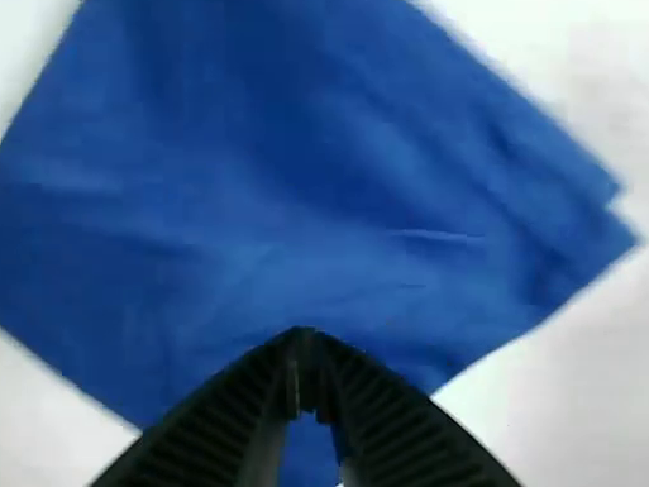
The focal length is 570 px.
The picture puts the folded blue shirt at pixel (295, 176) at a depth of 0.187 metres.
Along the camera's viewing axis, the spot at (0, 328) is 0.208 metres out.
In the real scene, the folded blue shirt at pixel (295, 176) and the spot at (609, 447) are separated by 0.160 metres, point to point.
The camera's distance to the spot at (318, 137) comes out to 0.182 metres.
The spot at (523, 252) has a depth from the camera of 0.192 metres.
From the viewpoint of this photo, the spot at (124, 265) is 0.198 metres away.
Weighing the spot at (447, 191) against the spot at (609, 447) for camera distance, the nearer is the spot at (447, 191).
